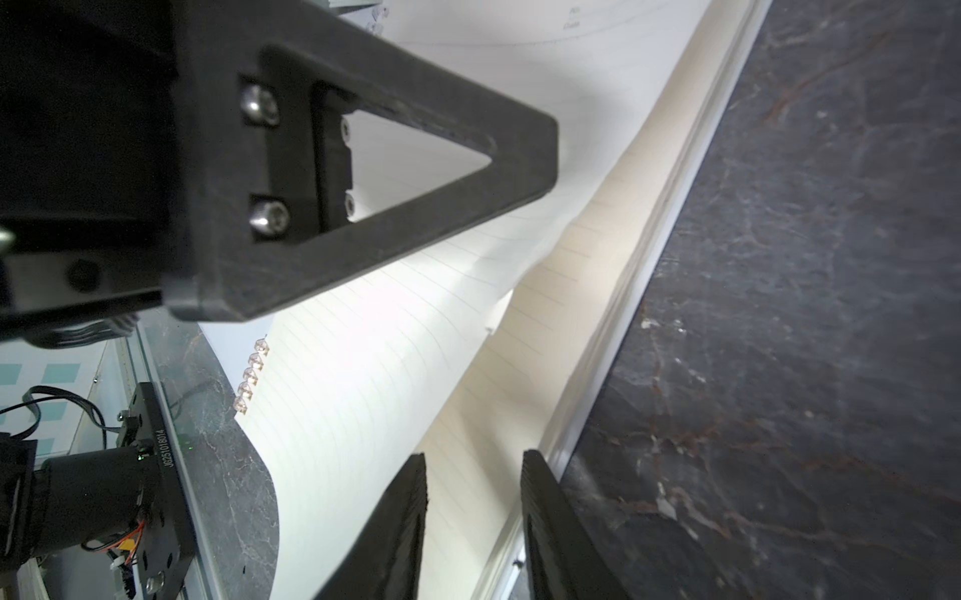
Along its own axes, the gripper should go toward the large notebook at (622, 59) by 4.9 centimetres right and 10.2 centimetres up.
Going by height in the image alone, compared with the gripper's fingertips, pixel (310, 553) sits lower.
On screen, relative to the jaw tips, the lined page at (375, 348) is higher.
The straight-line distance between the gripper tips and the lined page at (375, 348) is 7.3 centimetres.
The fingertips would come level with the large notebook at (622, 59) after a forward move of 7.0 centimetres.
